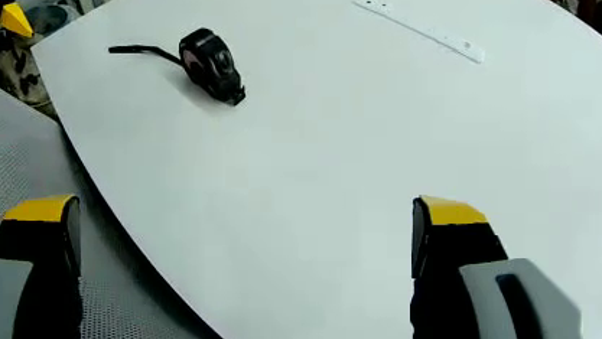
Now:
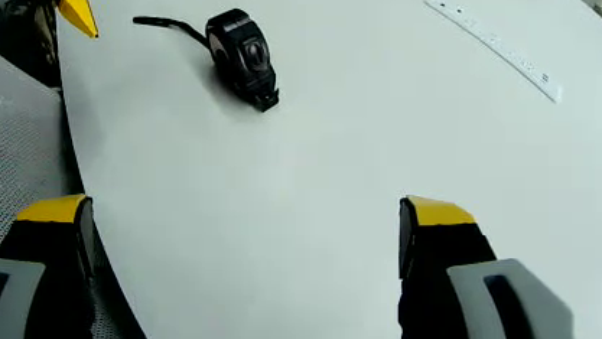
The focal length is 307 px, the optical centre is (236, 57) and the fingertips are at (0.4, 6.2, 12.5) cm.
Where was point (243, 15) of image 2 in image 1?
[208, 32]
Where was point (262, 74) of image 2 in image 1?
[230, 76]
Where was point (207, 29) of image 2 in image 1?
[180, 47]
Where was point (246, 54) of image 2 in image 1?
[216, 60]
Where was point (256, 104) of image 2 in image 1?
[228, 100]
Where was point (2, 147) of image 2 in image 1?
[24, 165]
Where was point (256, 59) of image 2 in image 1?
[224, 64]
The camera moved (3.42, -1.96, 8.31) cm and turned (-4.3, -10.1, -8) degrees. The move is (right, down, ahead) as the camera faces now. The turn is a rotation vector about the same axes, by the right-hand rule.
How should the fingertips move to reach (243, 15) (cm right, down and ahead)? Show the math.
Match in image 1: (208, 32)
Lens distortion: small
With the camera's turn undone = (208, 32) rotated by (4.3, 10.1, 8) degrees = (268, 9)
Shift in x = 268 - 243 = 25 px
Pixels from centre = 268 - 236 = 32 px
Depth = (focal length × move right - pixels from centre × move ahead) / shift = (307 × 3.42 - 32 × 8.31) / 25 = (1049.94 - 265.92) / 25 = 784.02 / 25 = 31.4 cm
Right of the camera ≈ 0.6 cm
Down from the camera ≈ -4.4 cm
Offset = (right, down, depth) - fingertips = (0.6, -4.4, 31.4) - (0.4, 6.2, 12.5) = (0.2, -10.6, 18.9) cm
Would the fingertips close on that exact spot? no
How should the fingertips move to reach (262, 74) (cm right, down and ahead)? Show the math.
Match in image 1: (230, 76)
Lens distortion: small
With the camera's turn undone = (230, 76) rotated by (4.3, 10.1, 8) degrees = (283, 56)
Shift in x = 283 - 262 = 21 px
Pixels from centre = 283 - 236 = 47 px
Depth = (focal length × move right - pixels from centre × move ahead) / shift = (307 × 3.42 - 47 × 8.31) / 21 = (1049.94 - 390.57) / 21 = 659.37 / 21 = 31.4 cm
Right of the camera = (x - centre x) × depth / focal length = (262 - 236) × 31.4 / 307 = 2.7 cm
Down from the camera = (y - centre y) × depth / focal length = (74 - 57) × 31.4 / 307 = 1.7 cm
Offset = (right, down, depth) - fingertips = (2.7, 1.7, 31.4) - (0.4, 6.2, 12.5) = (2.3, -4.5, 18.9) cm
Would the fingertips close on that exact spot? no
